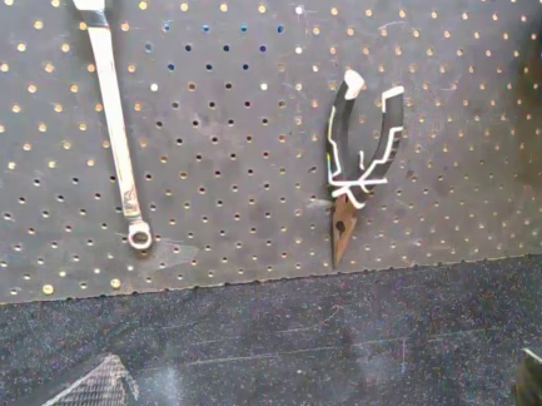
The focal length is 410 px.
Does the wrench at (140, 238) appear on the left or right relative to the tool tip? left
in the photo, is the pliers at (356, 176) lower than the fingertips no
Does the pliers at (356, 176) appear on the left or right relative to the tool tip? right
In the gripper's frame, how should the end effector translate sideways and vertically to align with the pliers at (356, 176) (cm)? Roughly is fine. right: 2, down: 4
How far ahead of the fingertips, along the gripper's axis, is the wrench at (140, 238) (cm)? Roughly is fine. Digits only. 22
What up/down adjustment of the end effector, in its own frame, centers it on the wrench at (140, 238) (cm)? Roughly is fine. down: 8
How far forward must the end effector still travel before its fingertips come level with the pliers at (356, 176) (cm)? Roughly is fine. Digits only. 26
